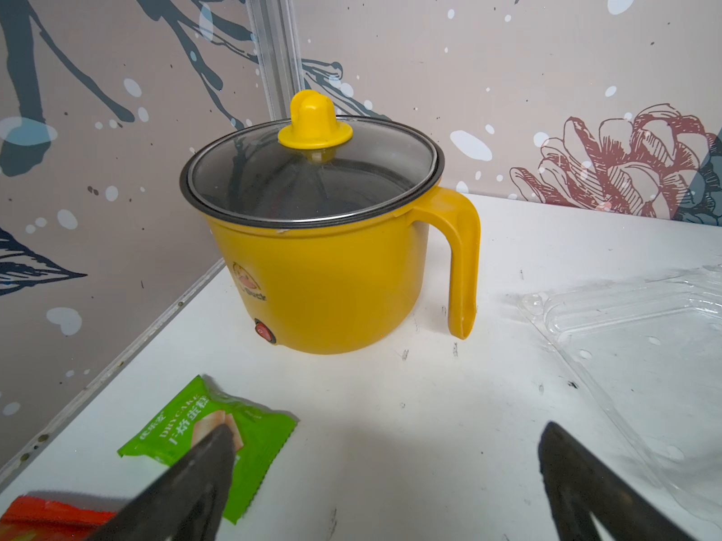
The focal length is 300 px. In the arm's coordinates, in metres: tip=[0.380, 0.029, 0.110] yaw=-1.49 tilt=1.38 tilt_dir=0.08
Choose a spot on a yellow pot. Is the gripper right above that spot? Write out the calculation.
Yellow pot: pixel (328, 281)
Spot straight below the gripper: (383, 533)
Offset right in the image ≈ -0.033 m
Offset up in the image ≈ 0.090 m
Image right, in the arm's axes = (cos(yaw), sin(yaw)) = (cos(-1.49), sin(-1.49)) = (0.081, -0.997)
Image up, in the arm's axes = (-sin(yaw), cos(yaw)) = (0.997, 0.081)
Move = offset right · image right + offset up · image up = -0.033 · (0.081, -0.997) + 0.090 · (0.997, 0.081) = (0.087, 0.040) m
New position = tip + move = (0.380, 0.029) + (0.087, 0.040) = (0.467, 0.069) m
Length of the move = √(0.087² + 0.040²) = 0.096 m
Lined up (within 0.02 m)? 0.096 ≥ 0.02, so no
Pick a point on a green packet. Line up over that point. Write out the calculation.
Green packet: pixel (256, 442)
Spot straight below the gripper: (383, 533)
Offset right in the image ≈ -0.076 m
Offset up in the image ≈ 0.038 m
Image right, in the arm's axes = (cos(yaw), sin(yaw)) = (cos(-1.49), sin(-1.49)) = (0.081, -0.997)
Image up, in the arm's axes = (-sin(yaw), cos(yaw)) = (0.997, 0.081)
Move = offset right · image right + offset up · image up = -0.076 · (0.081, -0.997) + 0.038 · (0.997, 0.081) = (0.032, 0.079) m
New position = tip + move = (0.380, 0.029) + (0.032, 0.079) = (0.412, 0.108) m
Length of the move = √(0.032² + 0.079²) = 0.085 m
Lined up before moving (within 0.02 m)? 0.085 ≥ 0.02, so no
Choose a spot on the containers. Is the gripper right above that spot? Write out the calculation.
Containers: pixel (679, 366)
Spot straight below the gripper: (383, 533)
Offset right in the image ≈ 0.221 m
Offset up in the image ≈ 0.092 m
Image right, in the arm's axes = (cos(yaw), sin(yaw)) = (cos(-1.49), sin(-1.49)) = (0.081, -0.997)
Image up, in the arm's axes = (-sin(yaw), cos(yaw)) = (0.997, 0.081)
Move = offset right · image right + offset up · image up = 0.221 · (0.081, -0.997) + 0.092 · (0.997, 0.081) = (0.110, -0.213) m
New position = tip + move = (0.380, 0.029) + (0.110, -0.213) = (0.490, -0.184) m
Length of the move = √(0.110² + (-0.213)²) = 0.240 m
Lined up (within 0.02 m)? 0.240 ≥ 0.02, so no
